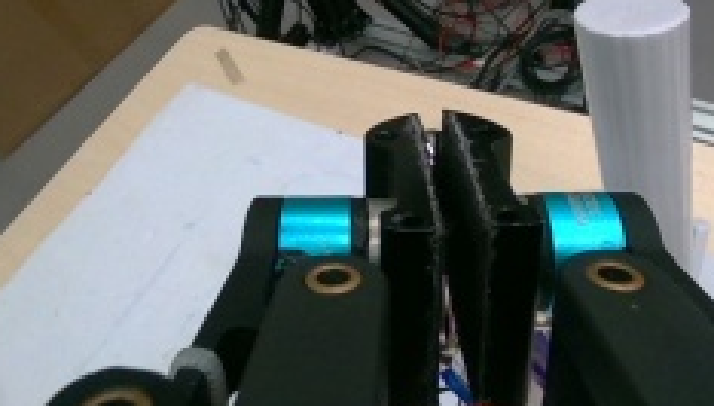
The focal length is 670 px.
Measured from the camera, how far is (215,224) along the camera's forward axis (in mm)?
497

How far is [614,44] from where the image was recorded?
0.371 ft

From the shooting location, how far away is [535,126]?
18.12 inches

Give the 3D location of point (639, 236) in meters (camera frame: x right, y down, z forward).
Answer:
(0.035, 0.004, 0.083)

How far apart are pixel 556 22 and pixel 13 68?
140.6 cm

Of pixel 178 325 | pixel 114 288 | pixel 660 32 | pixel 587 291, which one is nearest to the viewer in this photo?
pixel 587 291

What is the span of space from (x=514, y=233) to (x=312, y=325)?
0.096 feet

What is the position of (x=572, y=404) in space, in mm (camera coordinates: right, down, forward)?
(23, 21, 71)

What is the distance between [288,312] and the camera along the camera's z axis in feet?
0.21

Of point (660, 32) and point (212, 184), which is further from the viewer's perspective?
point (212, 184)

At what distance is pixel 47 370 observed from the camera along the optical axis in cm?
47.8

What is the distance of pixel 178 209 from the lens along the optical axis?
20.46 inches

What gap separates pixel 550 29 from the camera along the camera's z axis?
1357mm

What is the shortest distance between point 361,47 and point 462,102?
1.16 meters

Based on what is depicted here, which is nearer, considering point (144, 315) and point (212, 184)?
point (144, 315)

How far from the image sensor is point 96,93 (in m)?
1.89

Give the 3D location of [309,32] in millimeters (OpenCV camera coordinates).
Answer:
(-116, -423, 1612)

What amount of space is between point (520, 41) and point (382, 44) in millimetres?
351

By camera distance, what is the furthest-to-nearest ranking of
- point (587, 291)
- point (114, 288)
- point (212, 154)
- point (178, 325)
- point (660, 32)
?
point (212, 154)
point (114, 288)
point (178, 325)
point (660, 32)
point (587, 291)

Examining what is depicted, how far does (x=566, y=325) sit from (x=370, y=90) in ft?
1.58

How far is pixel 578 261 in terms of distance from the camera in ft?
0.23

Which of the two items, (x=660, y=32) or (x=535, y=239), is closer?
(x=535, y=239)
